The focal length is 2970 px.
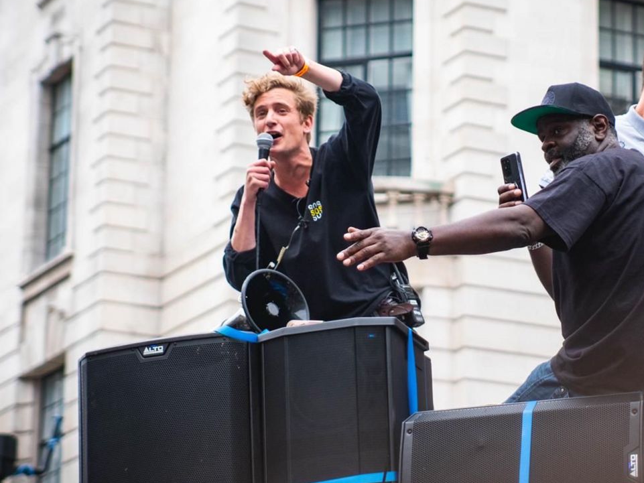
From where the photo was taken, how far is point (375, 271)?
9893mm

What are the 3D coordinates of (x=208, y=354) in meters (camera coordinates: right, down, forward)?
(-0.34, 0.35, 9.08)

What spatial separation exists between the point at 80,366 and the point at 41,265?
30763mm

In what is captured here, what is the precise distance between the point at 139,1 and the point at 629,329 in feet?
99.7

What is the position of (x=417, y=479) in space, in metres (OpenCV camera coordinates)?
(0.27, 0.67, 8.32)

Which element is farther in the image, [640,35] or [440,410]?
[640,35]

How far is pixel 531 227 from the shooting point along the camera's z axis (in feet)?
26.5

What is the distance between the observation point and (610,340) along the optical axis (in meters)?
8.36

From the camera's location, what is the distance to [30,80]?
41.6 metres

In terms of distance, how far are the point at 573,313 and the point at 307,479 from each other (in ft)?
3.06

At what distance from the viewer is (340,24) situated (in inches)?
1387

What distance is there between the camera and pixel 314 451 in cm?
882

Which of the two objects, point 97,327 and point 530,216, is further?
point 97,327

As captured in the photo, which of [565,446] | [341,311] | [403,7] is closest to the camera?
[565,446]

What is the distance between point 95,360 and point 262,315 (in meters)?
0.55

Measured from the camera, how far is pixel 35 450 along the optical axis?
39698mm

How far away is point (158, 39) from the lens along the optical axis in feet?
126

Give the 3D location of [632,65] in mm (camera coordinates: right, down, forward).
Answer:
(3685, -2081, 35172)

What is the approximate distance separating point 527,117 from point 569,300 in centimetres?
79

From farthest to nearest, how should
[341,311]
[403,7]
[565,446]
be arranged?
[403,7], [341,311], [565,446]

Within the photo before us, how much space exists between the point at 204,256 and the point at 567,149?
26.3 metres

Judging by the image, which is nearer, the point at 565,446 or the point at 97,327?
the point at 565,446

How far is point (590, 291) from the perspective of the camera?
335 inches
